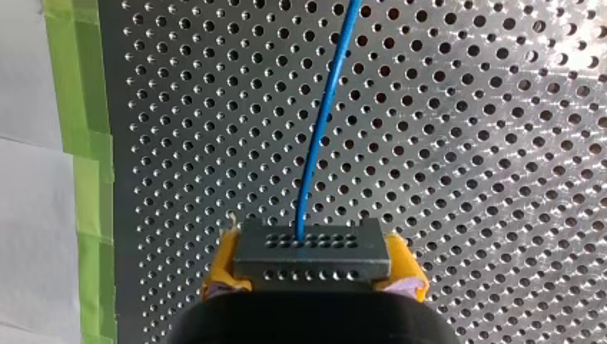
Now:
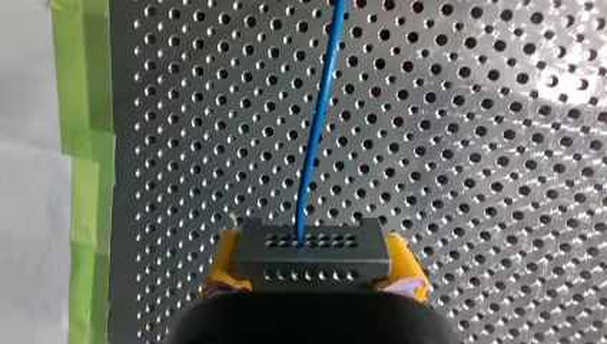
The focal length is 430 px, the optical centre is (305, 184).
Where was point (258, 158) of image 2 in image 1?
[247, 157]
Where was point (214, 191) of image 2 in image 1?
[206, 187]
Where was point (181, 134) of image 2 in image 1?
[173, 134]
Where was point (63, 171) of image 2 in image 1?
[65, 168]
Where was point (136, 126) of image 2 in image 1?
[131, 127]
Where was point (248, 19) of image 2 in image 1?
[232, 26]
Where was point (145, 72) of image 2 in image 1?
[136, 76]
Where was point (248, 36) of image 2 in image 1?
[232, 43]
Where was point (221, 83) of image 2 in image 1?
[208, 86]
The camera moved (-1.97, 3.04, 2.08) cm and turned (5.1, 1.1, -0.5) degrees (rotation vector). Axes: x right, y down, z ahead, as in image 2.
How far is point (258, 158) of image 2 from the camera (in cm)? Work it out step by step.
Match in image 1: (247, 157)
Lens distortion: small
With the camera's turn undone = (247, 157) rotated by (-5.1, -1.1, 0.5) degrees = (239, 195)
Parallax in y = 195 - 158 = 37 px
Pixels from centre = 195 - 184 = 11 px
Depth = (focal length * move down - pixels from centre * move ahead) / parallax = (430 * 3.04 - 11 * 2.08) / 37 = (1307.2 - 22.88) / 37 = 1284.32 / 37 = 34.7 cm
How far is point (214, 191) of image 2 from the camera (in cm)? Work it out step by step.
Match in image 1: (206, 187)
Lens distortion: small
With the camera's turn undone = (206, 187) rotated by (-5.1, -1.1, 0.5) degrees = (197, 225)
Parallax in y = 225 - 191 = 34 px
Pixels from centre = 225 - 184 = 41 px
Depth = (focal length * move down - pixels from centre * move ahead) / parallax = (430 * 3.04 - 41 * 2.08) / 34 = (1307.2 - 85.28) / 34 = 1221.92 / 34 = 35.9 cm
